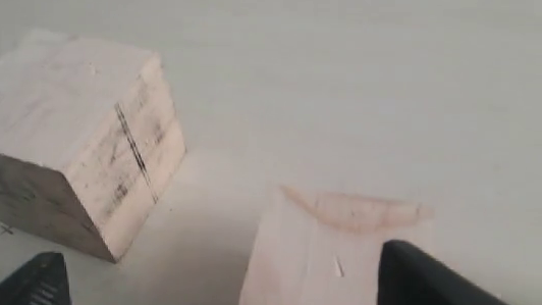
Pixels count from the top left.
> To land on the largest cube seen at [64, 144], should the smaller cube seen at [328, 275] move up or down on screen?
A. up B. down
A. up
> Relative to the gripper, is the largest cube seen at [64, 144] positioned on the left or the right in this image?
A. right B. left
B. left
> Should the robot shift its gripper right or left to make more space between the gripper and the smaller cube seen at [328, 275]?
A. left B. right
A. left
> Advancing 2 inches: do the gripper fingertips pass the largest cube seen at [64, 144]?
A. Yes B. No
B. No
